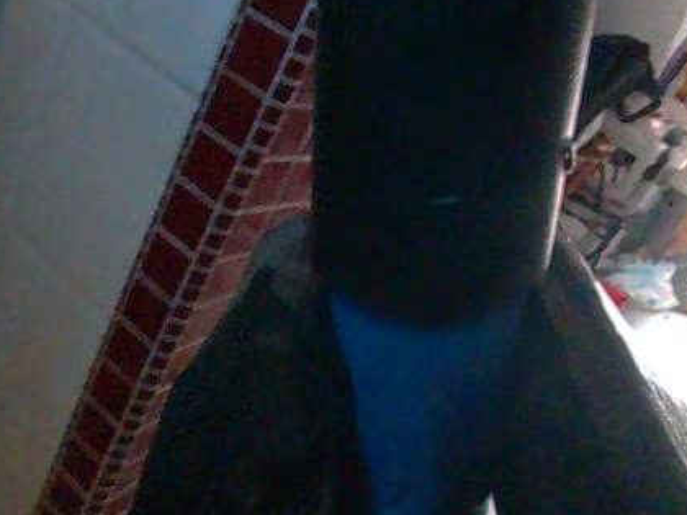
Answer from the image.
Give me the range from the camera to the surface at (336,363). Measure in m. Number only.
0.067
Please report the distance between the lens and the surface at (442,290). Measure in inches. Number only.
2.4
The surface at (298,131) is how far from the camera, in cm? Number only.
51.1
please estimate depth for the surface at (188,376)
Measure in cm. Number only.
6.6
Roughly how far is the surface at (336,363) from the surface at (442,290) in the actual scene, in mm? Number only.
14
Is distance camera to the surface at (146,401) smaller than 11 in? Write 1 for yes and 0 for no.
0
